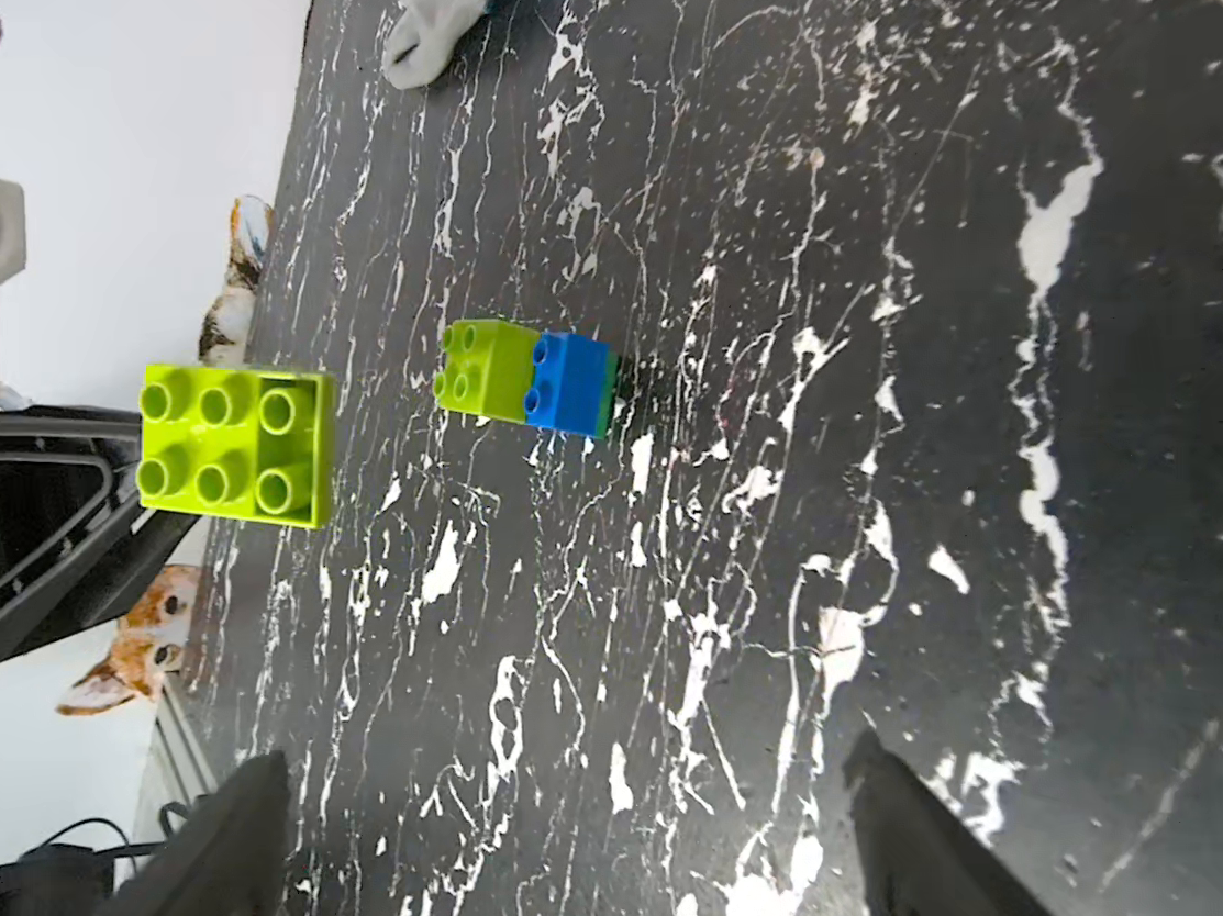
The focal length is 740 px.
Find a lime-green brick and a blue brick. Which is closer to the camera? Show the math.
Lime-green brick: at (233, 425), depth ≈ 15.8 cm
Blue brick: at (577, 366), depth ≈ 25.7 cm
Comparison: 15.8 < 25.7
Closer to the camera: lime-green brick
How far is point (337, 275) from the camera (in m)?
0.570
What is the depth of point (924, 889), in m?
0.080
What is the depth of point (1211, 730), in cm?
13.6
